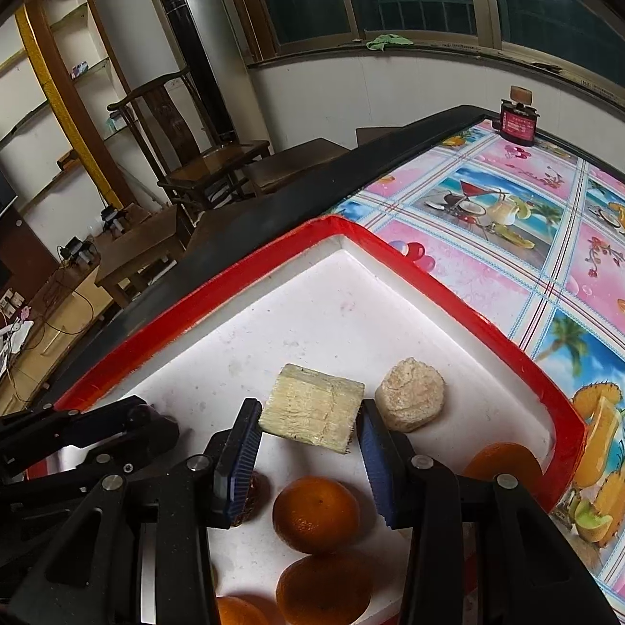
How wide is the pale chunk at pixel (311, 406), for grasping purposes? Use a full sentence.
From the image, the width of the pale chunk at pixel (311, 406) is estimated at 1.3 in.
